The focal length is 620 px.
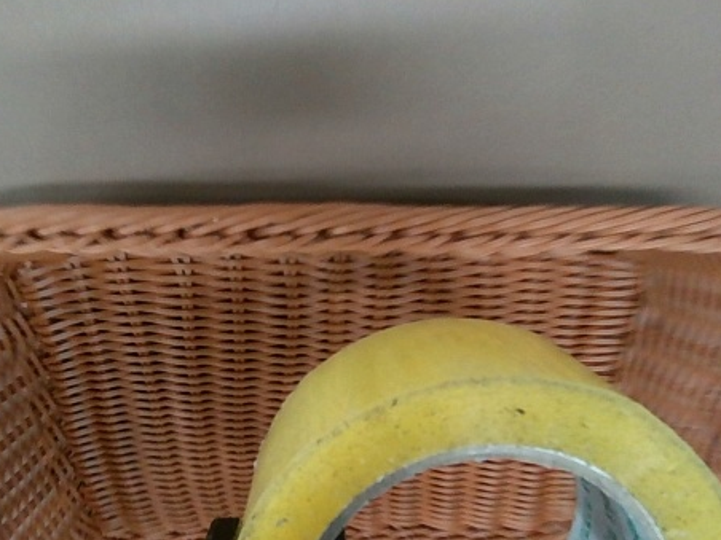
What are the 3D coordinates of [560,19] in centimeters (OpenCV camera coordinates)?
(7.2, -9.1, 23.9)

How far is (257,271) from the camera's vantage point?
0.266 metres

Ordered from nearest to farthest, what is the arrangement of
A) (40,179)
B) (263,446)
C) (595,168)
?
(263,446)
(40,179)
(595,168)

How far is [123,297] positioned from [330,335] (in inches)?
3.70

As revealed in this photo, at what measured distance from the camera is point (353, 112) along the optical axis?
0.244m

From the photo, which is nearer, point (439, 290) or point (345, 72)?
point (345, 72)

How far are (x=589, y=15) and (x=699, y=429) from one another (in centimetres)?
17.7

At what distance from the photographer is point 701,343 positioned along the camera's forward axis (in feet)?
0.873

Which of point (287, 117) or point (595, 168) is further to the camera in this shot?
point (595, 168)

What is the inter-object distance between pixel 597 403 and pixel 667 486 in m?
0.023

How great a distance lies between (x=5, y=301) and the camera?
254 mm

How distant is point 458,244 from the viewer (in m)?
0.207

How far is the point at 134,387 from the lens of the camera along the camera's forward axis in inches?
11.27

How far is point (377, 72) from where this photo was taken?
0.785 feet

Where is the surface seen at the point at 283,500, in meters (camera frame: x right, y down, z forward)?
(-0.015, 0.046, 0.118)

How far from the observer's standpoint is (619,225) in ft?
0.686

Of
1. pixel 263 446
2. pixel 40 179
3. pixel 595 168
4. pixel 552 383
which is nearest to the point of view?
pixel 552 383

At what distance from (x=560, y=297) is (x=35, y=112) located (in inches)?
9.14

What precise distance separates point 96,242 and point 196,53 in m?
0.082

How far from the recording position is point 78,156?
0.241 m

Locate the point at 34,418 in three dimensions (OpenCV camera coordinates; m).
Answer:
(-0.154, 0.070, 0.276)

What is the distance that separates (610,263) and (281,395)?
16.2cm
